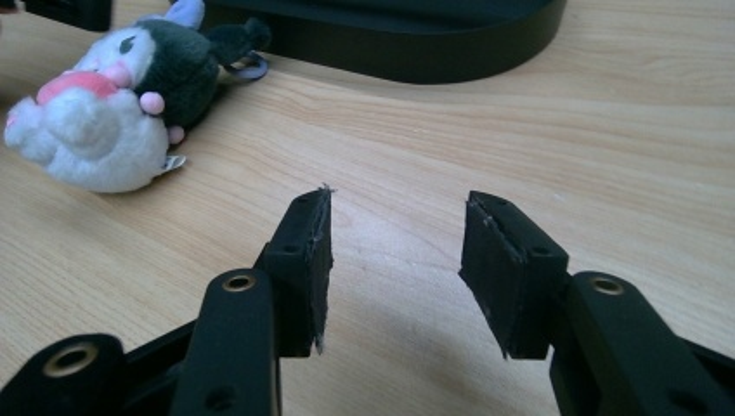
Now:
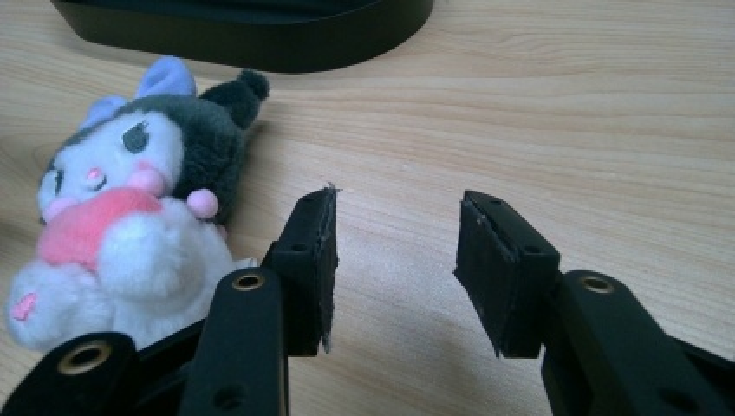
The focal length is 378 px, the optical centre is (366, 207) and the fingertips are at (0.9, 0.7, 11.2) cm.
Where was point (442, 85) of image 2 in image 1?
[584, 109]
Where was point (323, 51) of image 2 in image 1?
[455, 63]
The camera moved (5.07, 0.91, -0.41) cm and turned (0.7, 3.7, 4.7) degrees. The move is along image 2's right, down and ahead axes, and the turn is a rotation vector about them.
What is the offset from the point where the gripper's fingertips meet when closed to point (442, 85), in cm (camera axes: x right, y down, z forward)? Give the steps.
In image 1: (584, 109)
Lens distortion: small
With the camera's turn undone = (584, 109) rotated by (-0.7, -3.7, -4.7) degrees = (544, 101)
Shift in x = 544 - 442 = 102 px
Pixels from centre = 544 - 366 = 178 px
Depth = (focal length * move right - pixels from centre * move ahead) / shift = (378 * 5.07 - 178 * (-0.41)) / 102 = (1916.46 - (-72.98)) / 102 = 1989.44 / 102 = 19.5 cm
Right of the camera = (x - centre x) * depth / focal length = (442 - 366) * 19.5 / 378 = 3.9 cm
Down from the camera = (y - centre y) * depth / focal length = (85 - 207) * 19.5 / 378 = -6.3 cm
From the fingertips = (right, down, depth) - fingertips = (3.9, -6.3, 19.5) - (0.9, 0.7, 11.2) = (3.0, -7.0, 8.3) cm
Is that point where the fingertips would close? no
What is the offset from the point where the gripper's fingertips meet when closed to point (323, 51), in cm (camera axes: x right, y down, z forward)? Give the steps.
In image 1: (455, 63)
Lens distortion: small
With the camera's turn undone = (455, 63) rotated by (-0.7, -3.7, -4.7) degrees = (418, 64)
Shift in x = 418 - 323 = 95 px
Pixels from centre = 418 - 366 = 52 px
Depth = (focal length * move right - pixels from centre * move ahead) / shift = (378 * 5.07 - 52 * (-0.41)) / 95 = (1916.46 - (-21.32)) / 95 = 1937.78 / 95 = 20.4 cm
Right of the camera = (x - centre x) * depth / focal length = (323 - 366) * 20.4 / 378 = -2.3 cm
Down from the camera = (y - centre y) * depth / focal length = (51 - 207) * 20.4 / 378 = -8.4 cm
From the fingertips = (right, down, depth) - fingertips = (-2.3, -8.4, 20.4) - (0.9, 0.7, 11.2) = (-3.2, -9.1, 9.2) cm
Is that point where the fingertips would close? no
